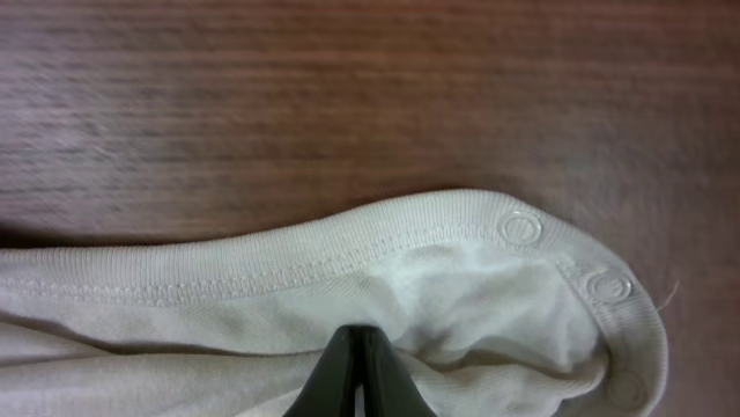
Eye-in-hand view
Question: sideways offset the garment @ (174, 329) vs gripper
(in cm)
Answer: left 4.9

